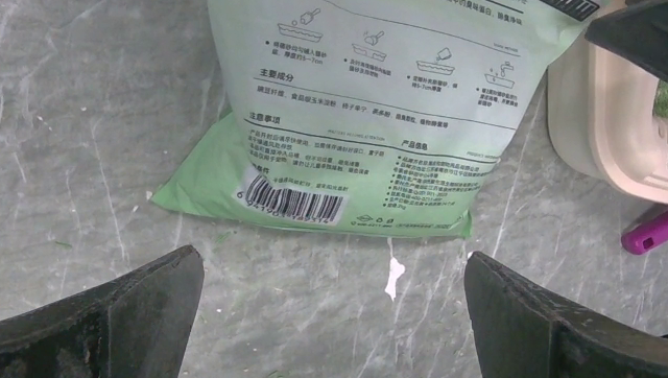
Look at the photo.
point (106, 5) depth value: 12 in
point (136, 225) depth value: 13 in
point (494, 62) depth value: 11 in
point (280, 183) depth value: 11 in
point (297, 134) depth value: 10 in
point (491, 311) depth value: 5 in
